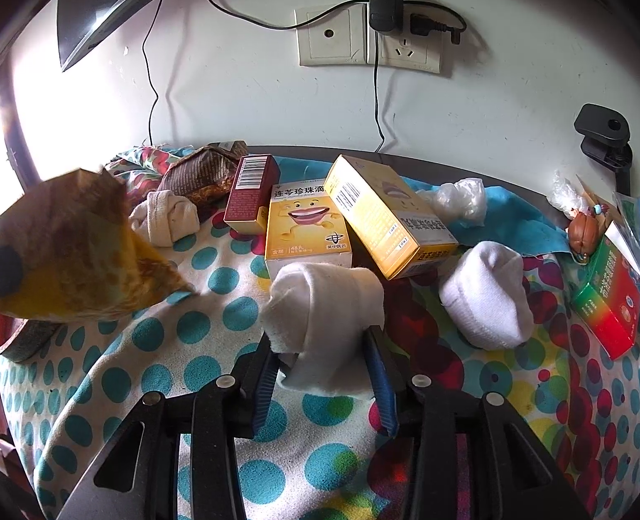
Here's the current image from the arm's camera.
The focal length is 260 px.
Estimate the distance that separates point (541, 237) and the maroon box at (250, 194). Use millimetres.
roughly 249 mm
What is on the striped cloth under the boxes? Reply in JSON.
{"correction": "The cloth is covered in dots, not stripes", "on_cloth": ["small boxes", "rolled white cloth items", "crinkled bag"]}
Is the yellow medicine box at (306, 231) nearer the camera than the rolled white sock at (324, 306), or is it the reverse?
the rolled white sock
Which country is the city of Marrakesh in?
Morocco
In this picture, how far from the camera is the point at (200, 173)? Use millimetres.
roughly 217 mm
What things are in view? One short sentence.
There are small boxes, rolled white cloth items, a crinkled bag, wall sockets, cables and a dotted cloth.
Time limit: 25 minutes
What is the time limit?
25 minutes
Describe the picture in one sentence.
Two black gripper jaws reach over a colorful dotted cloth cluttered with small items, with one jaw pair at a rolled white cloth item, in front of a white wall with sockets.
